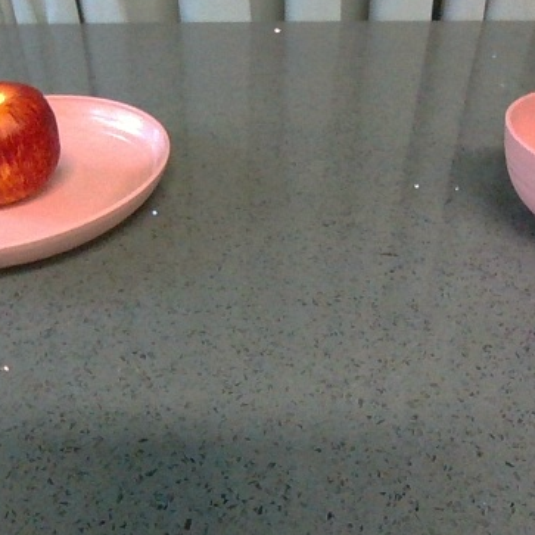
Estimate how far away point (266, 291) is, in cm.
29.2
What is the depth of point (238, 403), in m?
0.235
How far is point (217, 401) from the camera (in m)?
0.236
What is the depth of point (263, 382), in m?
0.244
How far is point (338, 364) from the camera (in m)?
0.252
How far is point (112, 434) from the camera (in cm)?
22.3
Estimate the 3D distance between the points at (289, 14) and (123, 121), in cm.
37.1
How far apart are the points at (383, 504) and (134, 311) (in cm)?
14.2
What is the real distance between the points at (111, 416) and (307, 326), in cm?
9.7
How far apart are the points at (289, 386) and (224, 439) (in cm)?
3.7
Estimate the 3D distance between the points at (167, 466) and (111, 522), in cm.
2.6
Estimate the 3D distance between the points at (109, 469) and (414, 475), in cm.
11.1
